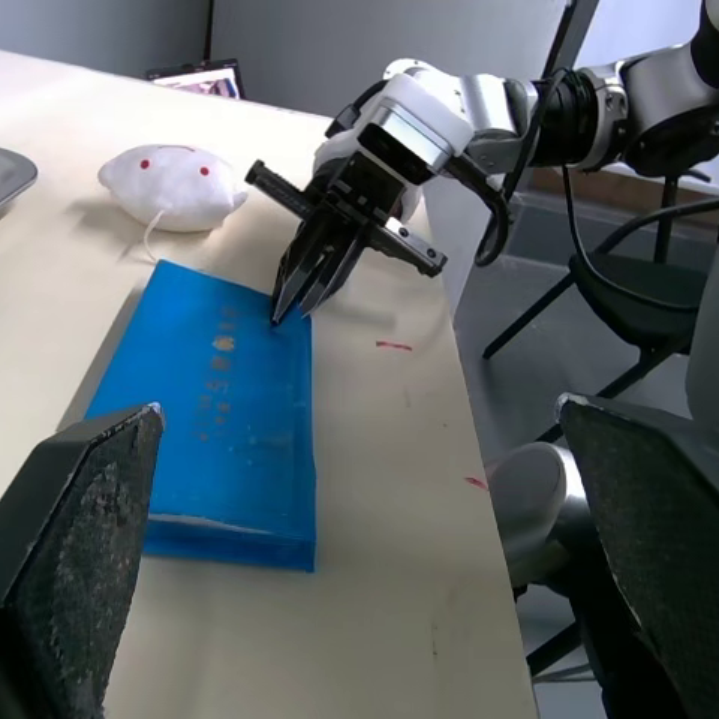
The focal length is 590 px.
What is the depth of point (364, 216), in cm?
31.7
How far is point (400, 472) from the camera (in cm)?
23.3
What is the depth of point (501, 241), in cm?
34.3
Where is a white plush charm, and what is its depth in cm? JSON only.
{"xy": [177, 187], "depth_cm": 35.7}
